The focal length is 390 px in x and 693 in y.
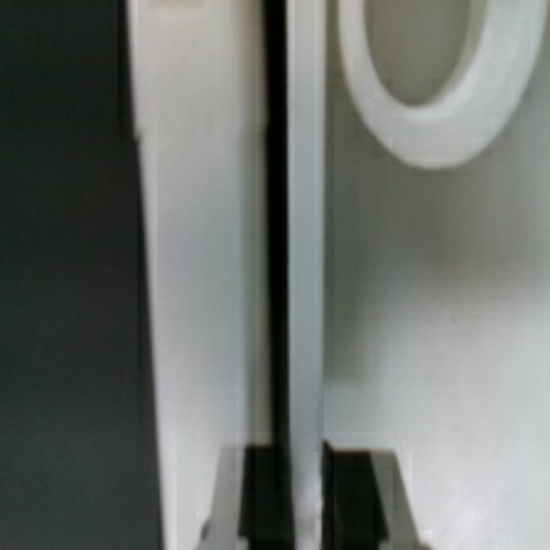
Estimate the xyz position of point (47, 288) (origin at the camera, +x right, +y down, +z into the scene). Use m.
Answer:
(-0.073, 0.003, 0.123)

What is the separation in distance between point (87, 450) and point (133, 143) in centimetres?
6.0

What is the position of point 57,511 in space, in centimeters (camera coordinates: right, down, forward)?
(-7.6, 4.7, 13.4)

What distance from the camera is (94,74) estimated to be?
0.367 feet

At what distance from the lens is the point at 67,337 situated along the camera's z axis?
124mm

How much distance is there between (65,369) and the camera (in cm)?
12.6

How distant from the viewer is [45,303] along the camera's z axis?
4.87 inches

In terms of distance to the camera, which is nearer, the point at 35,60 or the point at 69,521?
the point at 35,60

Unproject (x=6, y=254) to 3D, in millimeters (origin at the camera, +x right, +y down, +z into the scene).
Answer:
(-86, -3, 123)

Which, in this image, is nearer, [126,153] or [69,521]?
[126,153]

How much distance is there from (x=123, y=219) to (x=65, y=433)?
0.048 m

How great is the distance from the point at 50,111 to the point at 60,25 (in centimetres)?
1.4

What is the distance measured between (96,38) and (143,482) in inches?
3.08

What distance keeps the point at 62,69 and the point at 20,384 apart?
0.198 ft

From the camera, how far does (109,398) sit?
0.125m

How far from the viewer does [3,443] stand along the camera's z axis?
132 mm

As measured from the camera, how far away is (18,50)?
114 mm

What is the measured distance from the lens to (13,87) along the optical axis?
0.115 m

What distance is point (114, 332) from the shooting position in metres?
0.122

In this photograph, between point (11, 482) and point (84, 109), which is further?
point (11, 482)

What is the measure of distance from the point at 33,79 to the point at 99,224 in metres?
0.030
